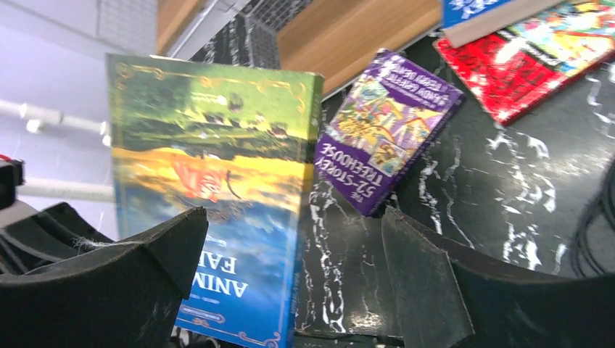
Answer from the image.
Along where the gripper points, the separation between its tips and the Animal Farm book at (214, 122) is 8.0 cm.
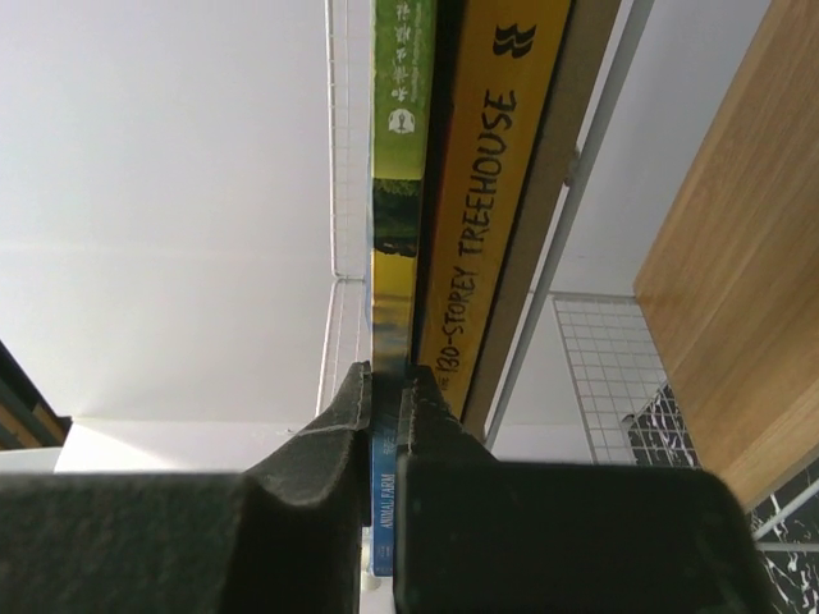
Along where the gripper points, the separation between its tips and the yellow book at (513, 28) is 3.0 cm.
